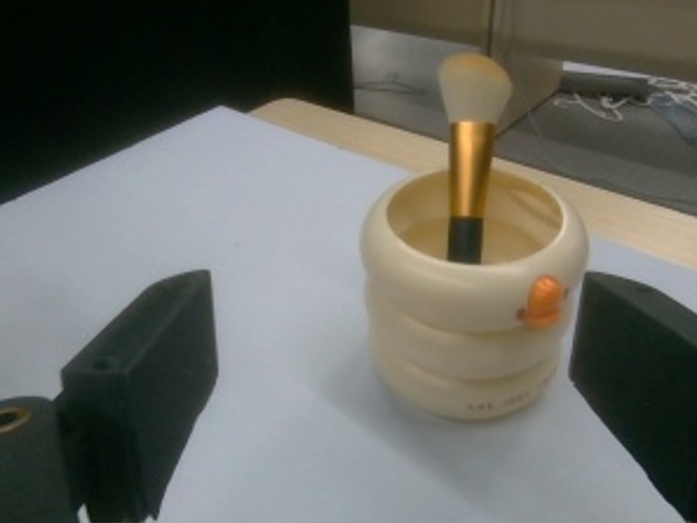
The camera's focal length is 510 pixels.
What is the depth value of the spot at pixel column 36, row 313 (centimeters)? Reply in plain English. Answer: Seen from the camera, the spot at pixel column 36, row 313 lies at a depth of 35.0 centimeters.
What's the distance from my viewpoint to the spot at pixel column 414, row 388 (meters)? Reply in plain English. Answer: Measured from the camera, the spot at pixel column 414, row 388 is 0.252 meters away.
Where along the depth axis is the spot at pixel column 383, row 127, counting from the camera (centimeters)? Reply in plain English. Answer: In camera coordinates, the spot at pixel column 383, row 127 has a depth of 57.7 centimeters.
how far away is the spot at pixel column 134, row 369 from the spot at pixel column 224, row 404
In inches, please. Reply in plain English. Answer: A string stretched from the spot at pixel column 224, row 404 to the spot at pixel column 134, row 369 would measure 8.9 inches.
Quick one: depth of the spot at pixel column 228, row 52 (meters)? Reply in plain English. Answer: The spot at pixel column 228, row 52 lies at roughly 1.050 meters from the camera.
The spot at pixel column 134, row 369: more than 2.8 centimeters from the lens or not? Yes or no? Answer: yes
